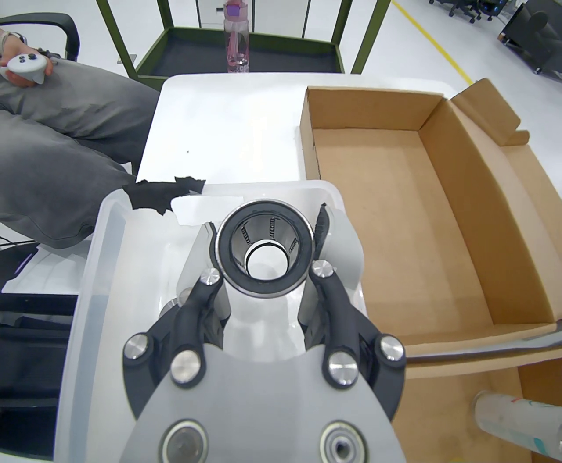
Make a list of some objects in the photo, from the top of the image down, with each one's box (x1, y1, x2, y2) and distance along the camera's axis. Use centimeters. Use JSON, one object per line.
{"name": "pink water bottle", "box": [224, 0, 249, 73], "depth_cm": 56.2}
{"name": "green metal cart", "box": [97, 0, 390, 90], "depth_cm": 75.3}
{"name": "cardboard box", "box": [300, 79, 562, 463], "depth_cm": 27.3}
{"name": "black tape", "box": [123, 176, 206, 215], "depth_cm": 17.8}
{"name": "translucent plastic bin", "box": [55, 181, 344, 463], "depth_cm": 24.2}

